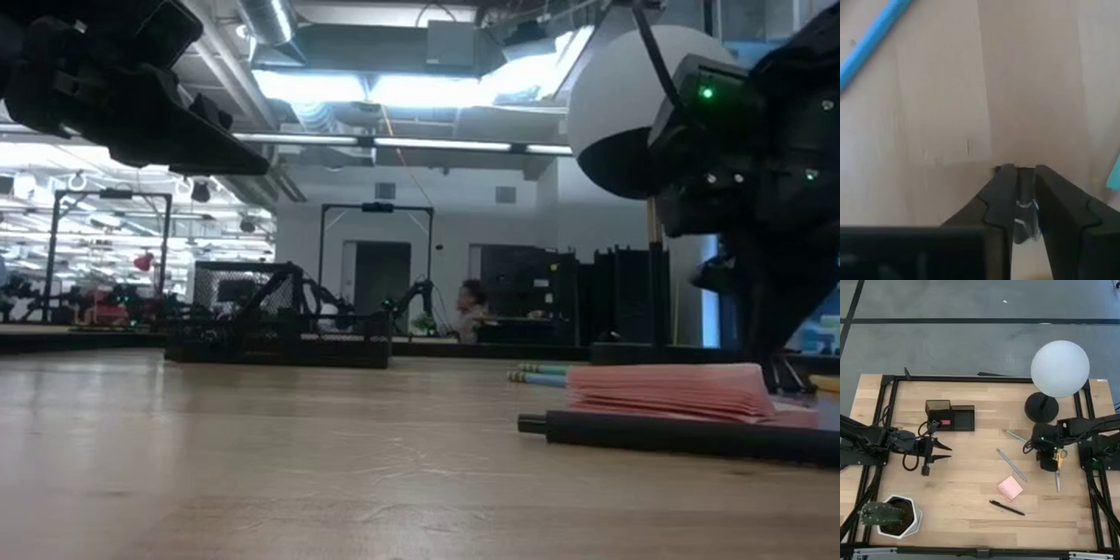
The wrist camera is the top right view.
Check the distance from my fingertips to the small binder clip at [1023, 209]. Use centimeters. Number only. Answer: 1.9
